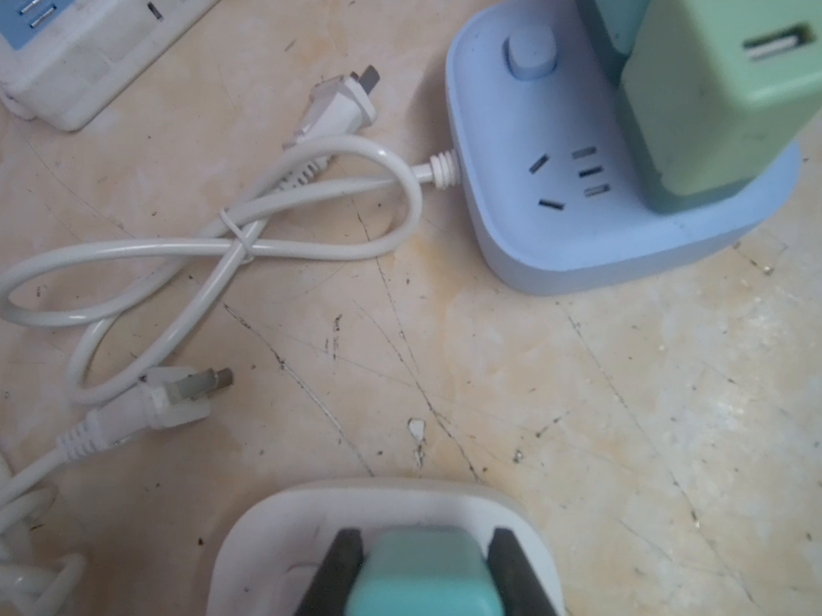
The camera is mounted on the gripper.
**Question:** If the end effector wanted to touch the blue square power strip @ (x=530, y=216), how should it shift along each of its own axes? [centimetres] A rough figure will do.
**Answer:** 3 cm to the right, 5 cm up and 7 cm forward

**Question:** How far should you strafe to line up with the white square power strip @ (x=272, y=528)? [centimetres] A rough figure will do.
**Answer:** 4 cm to the left

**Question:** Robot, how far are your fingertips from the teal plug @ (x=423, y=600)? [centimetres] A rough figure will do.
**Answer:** 3 cm

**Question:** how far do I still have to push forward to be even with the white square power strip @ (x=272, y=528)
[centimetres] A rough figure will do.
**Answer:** 2 cm

